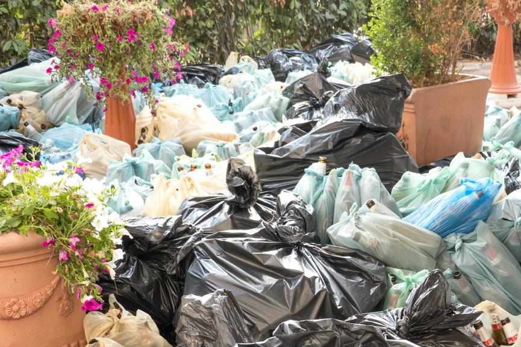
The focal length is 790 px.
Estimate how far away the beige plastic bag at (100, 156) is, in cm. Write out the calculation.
Edges: (87, 176), (127, 143)
True size ≈ 32.0 cm
Size in the image = √((127 − 87)² + (176 − 143)²) = 52 px
Depth = focal length × true size ÷ size in the image = 790 × 32.0 ÷ 52 = 486.2 cm
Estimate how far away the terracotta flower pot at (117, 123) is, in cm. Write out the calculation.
Edges: (130, 101), (130, 147)
True size ≈ 32.2 cm
Size in the image = 147 − 101 = 46 px
Depth = focal length × true size ÷ size in the image = 790 × 32.2 ÷ 46 = 553.0 cm
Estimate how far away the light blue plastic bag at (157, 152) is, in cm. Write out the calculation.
Edges: (133, 152), (185, 153)
True size ≈ 33.0 cm
Size in the image = √((185 − 133)² + (153 − 152)²) = 52 px
Depth = focal length × true size ÷ size in the image = 790 × 33.0 ÷ 52 = 501.3 cm
